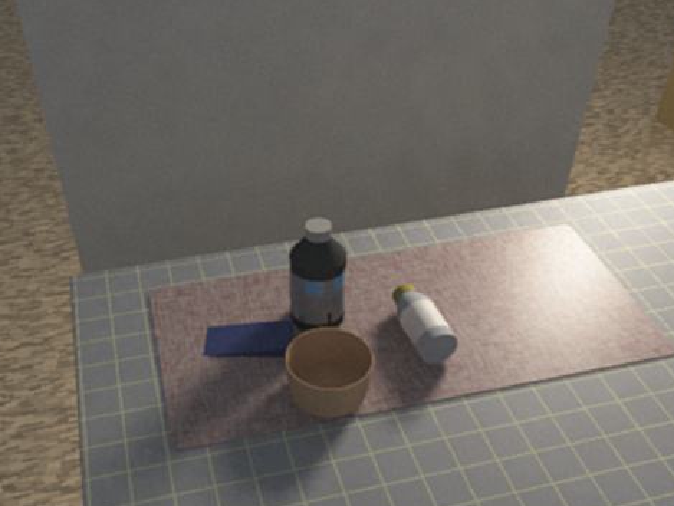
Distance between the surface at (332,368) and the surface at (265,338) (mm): 90 mm
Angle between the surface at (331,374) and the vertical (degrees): 90 degrees
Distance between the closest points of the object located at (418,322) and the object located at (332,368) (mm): 65 mm
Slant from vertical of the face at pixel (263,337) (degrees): 82 degrees
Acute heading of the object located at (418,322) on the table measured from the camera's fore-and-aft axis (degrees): 21 degrees
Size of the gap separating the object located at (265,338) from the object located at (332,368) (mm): 21 mm
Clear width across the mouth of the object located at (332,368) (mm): 93 mm
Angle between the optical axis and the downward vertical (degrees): 53 degrees
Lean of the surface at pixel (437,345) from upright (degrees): 1 degree
